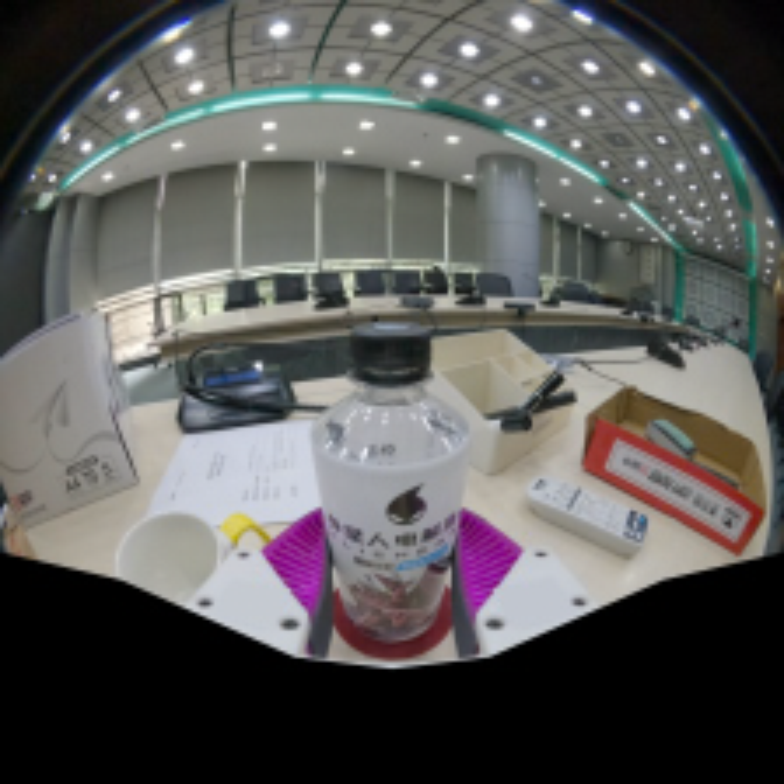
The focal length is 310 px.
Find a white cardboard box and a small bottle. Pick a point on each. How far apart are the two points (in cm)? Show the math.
White cardboard box: at (477, 372), depth ≈ 41.3 cm
Small bottle: at (390, 460), depth ≈ 9.2 cm
Difference across the image ≈ 12.6 cm
Depth difference = 41.3 - 9.2 = 32.1 cm
Straight-line distance = √(difference across the image² + depth difference²) = √(12.6² + 32.1²) = 34.5 cm
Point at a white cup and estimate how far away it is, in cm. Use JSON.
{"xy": [169, 558], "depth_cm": 13.7}
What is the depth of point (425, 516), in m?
0.10
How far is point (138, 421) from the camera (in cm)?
42.4
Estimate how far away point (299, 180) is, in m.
3.93
